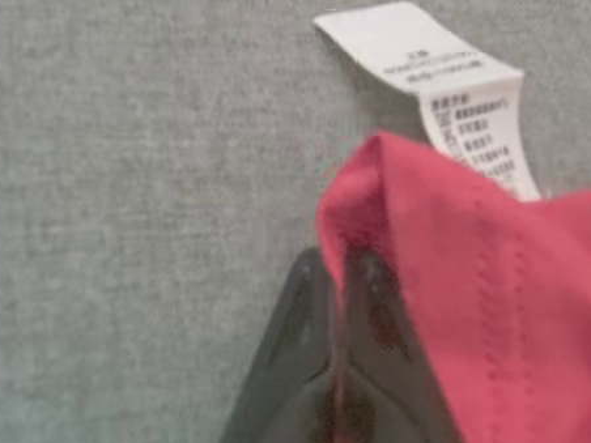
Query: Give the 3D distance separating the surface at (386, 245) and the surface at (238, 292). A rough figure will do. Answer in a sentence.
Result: The distance is about 3 cm.
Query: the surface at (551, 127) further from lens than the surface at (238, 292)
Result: Yes.
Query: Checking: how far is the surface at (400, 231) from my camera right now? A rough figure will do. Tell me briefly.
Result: Roughly 10 cm.
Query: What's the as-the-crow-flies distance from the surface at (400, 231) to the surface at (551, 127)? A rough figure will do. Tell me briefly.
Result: Best guess: 5 cm.
